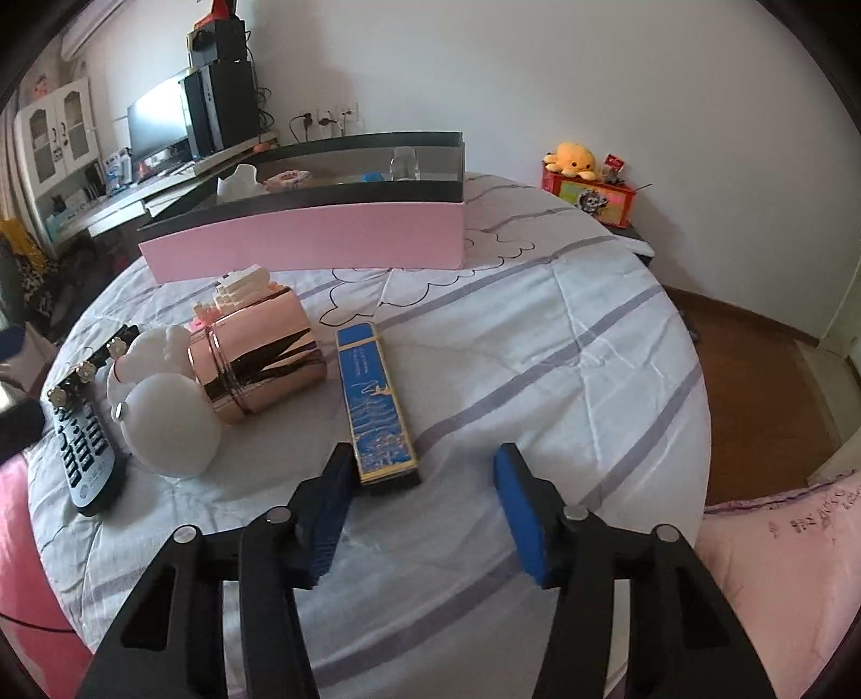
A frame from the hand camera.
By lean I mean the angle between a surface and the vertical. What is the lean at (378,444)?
88°
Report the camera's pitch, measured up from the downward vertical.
45°
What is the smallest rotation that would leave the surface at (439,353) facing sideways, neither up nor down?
90°
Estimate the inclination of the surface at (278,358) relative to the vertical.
30°
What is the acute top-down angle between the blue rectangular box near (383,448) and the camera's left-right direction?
72°
